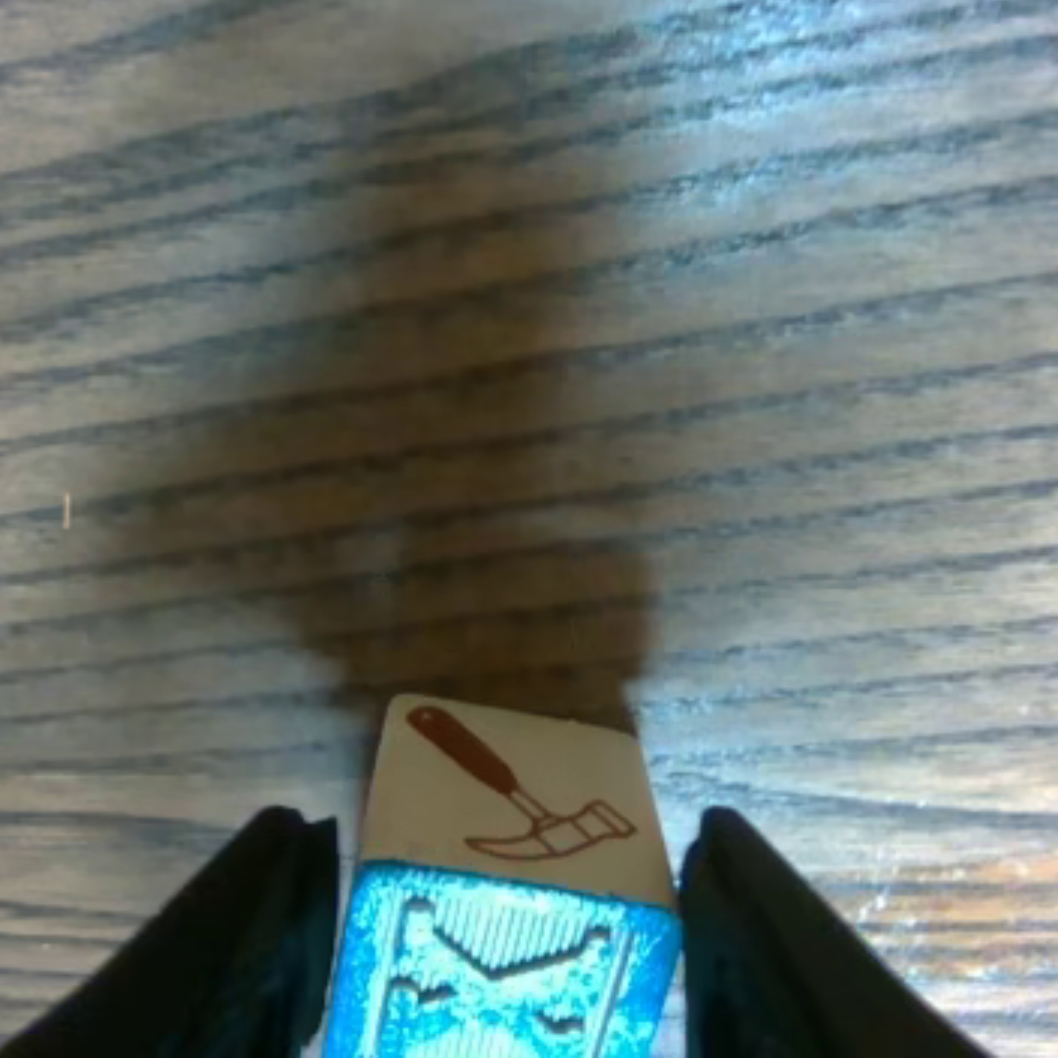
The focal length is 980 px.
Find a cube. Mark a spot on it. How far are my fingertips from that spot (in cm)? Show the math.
Where the fingertips would meet: at (465, 865), depth ≈ 9.5 cm
Cube: at (509, 954), depth ≈ 8.4 cm
Forward = object depth − fingertip depth = 8.4 − 9.5 = -1.1 cm
Right of the fingertips ≈ 0.4 cm
Down from the fingertips ≈ 0.4 cm
Straight-line distance = √(forward² + right² + down²) = √((-1.1)² + 0.4² + 0.4²) = 1.2 cm
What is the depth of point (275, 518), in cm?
10.9
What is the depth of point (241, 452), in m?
0.107
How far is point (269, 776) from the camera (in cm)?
12.0
